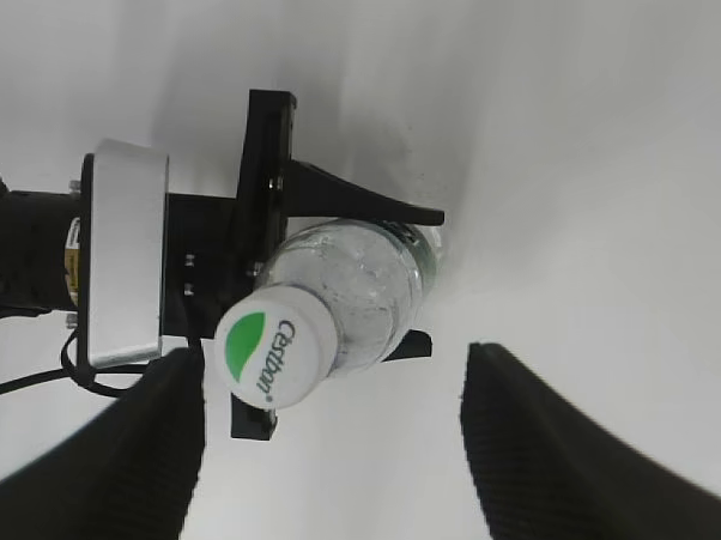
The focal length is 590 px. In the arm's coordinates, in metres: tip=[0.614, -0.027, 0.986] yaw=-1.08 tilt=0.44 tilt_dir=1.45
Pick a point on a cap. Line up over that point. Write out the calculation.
Cap: at (268, 355)
Going straight down, the gripper lands at: (465, 248)
Gap right in the image ≈ -0.023 m
Gap up in the image ≈ 0.000 m
Image right, in the arm's axes = (cos(yaw), sin(yaw)) = (cos(-1.08), sin(-1.08)) = (0.471, -0.882)
Image up, in the arm's axes = (-sin(yaw), cos(yaw)) = (0.882, 0.471)
Move = gap right × image right + gap up × image up = -0.023 × (0.471, -0.882) + 0.000 × (0.882, 0.471) = (-0.011, 0.020) m
New position = tip + move = (0.614, -0.027) + (-0.011, 0.020) = (0.603, -0.007) m
Distance to move = √((-0.011)² + 0.020²) = 0.023 m
Lined up before the move (within 0.02 m)? 0.023 ≥ 0.02, so no
